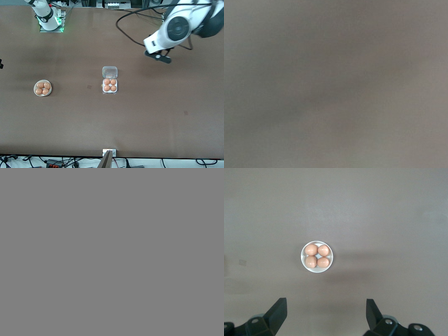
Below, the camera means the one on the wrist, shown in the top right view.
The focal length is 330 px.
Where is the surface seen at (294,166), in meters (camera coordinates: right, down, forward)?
(-0.072, 0.148, 0.597)

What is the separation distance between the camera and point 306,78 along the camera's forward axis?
1.637ft

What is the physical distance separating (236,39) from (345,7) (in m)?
0.157

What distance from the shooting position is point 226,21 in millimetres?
466

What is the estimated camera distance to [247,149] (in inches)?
23.05

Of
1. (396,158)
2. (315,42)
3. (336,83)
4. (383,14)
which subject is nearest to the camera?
(383,14)

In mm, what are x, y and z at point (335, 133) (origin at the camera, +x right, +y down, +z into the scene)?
(-1, 82, 548)

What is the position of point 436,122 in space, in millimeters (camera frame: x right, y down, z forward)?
(165, 63, 516)

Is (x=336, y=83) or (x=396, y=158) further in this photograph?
(x=396, y=158)

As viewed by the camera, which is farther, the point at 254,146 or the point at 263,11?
the point at 254,146

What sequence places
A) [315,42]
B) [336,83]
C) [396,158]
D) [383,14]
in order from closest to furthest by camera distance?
1. [383,14]
2. [315,42]
3. [336,83]
4. [396,158]

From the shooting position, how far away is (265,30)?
467mm

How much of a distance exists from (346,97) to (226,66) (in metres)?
0.179

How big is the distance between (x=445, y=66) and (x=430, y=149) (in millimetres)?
164

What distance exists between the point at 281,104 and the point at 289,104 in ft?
0.038

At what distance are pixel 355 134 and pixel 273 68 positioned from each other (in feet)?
0.556

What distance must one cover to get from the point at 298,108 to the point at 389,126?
0.490ft

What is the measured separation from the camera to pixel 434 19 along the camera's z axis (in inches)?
16.91

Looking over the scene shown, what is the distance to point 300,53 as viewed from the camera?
0.478 metres

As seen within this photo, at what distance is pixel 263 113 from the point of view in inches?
21.28

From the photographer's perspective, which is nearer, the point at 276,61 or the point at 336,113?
the point at 276,61

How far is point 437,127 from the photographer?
1.714ft

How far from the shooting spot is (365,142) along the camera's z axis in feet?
1.814
